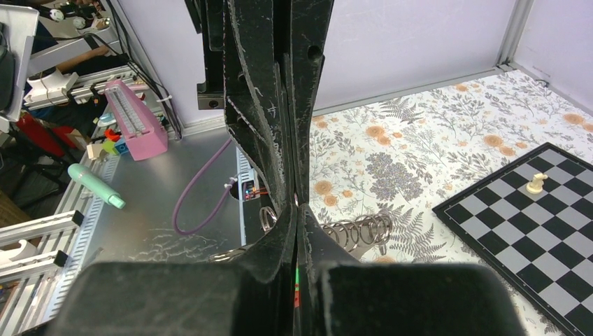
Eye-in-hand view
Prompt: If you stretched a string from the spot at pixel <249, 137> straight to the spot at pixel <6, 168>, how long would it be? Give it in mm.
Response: about 2953 millimeters

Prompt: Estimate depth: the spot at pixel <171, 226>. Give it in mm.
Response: about 645 millimeters

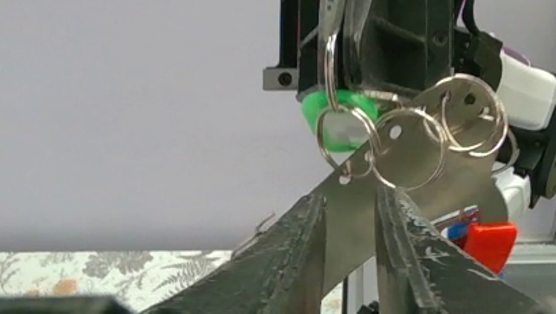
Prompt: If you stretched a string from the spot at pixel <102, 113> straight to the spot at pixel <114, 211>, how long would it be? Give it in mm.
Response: about 149 millimeters

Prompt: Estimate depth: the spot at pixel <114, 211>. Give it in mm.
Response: about 837 millimeters

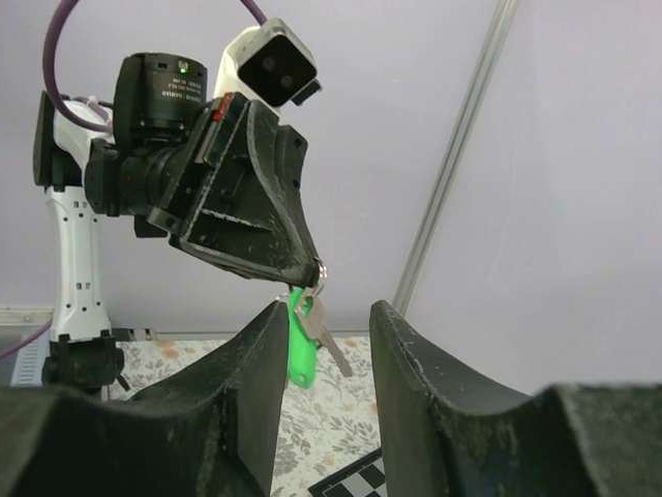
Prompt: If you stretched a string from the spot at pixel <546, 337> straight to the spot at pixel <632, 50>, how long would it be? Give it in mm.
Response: about 527 millimeters

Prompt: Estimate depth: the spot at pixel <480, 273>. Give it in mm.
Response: about 1007 millimeters

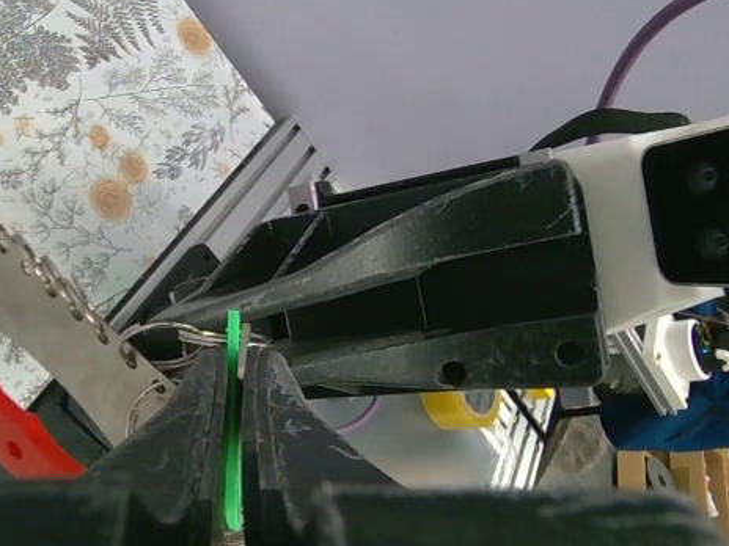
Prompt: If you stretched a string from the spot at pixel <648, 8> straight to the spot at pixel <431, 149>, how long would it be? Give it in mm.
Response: about 230 millimeters

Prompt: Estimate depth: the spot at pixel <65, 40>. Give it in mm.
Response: about 545 millimeters

